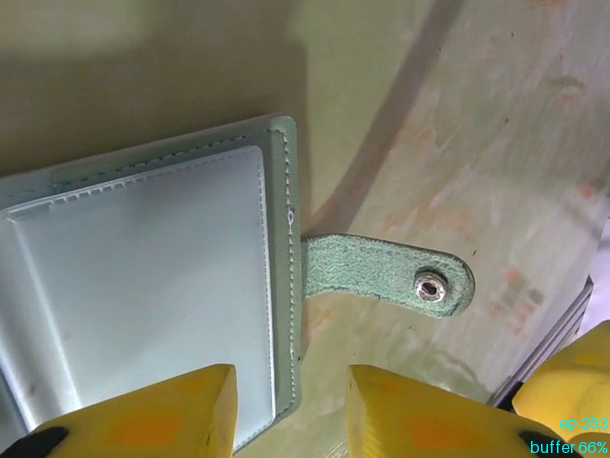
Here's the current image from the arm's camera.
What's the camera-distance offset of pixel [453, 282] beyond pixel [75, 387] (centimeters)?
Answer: 3.9
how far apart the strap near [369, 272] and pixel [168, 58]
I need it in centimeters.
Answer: 8.6
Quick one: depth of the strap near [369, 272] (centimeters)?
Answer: 13.9
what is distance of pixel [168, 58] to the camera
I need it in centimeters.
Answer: 8.7
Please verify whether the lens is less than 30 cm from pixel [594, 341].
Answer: yes
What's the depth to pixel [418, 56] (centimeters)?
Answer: 14.8
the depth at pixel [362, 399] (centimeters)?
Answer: 7.7
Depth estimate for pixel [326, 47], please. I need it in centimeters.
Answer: 11.7
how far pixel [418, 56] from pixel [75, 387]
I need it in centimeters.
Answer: 13.9
